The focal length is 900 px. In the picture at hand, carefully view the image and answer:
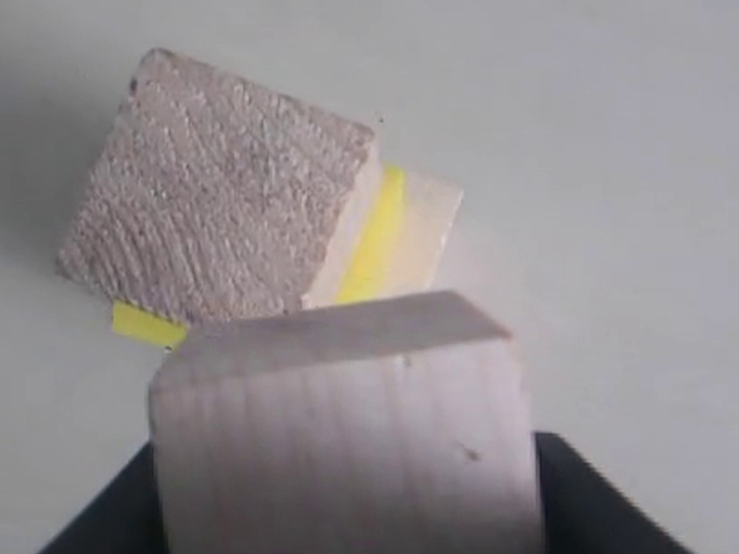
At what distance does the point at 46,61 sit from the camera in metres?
0.39

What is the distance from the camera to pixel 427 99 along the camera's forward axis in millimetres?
372

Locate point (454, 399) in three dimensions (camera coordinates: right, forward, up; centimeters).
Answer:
(0.9, 9.5, -1.3)

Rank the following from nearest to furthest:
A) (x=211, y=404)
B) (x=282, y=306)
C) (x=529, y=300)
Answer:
1. (x=211, y=404)
2. (x=282, y=306)
3. (x=529, y=300)

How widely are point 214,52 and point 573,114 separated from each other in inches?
5.98

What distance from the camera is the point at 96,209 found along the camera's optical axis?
0.588 feet

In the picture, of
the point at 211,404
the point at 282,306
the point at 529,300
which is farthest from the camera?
the point at 529,300

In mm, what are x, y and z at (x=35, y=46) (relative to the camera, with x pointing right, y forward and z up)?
(-145, 386, 100)

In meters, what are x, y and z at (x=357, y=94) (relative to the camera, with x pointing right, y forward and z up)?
(-0.005, 0.374, 0.076)

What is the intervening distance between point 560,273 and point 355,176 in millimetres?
203

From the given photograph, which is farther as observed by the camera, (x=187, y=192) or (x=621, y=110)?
(x=621, y=110)

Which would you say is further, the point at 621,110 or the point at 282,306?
the point at 621,110

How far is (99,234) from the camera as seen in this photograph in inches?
7.02

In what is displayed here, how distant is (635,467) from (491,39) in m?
0.18

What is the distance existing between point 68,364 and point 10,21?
152 mm

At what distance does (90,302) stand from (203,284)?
0.21m

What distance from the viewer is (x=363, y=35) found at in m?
0.38

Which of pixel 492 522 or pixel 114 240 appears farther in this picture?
pixel 114 240

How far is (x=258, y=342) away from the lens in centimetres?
10.9

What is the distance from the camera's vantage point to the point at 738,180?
361 mm

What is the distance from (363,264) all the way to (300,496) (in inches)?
5.33

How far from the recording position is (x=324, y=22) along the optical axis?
37.9cm

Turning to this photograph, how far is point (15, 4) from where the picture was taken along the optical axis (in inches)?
15.30
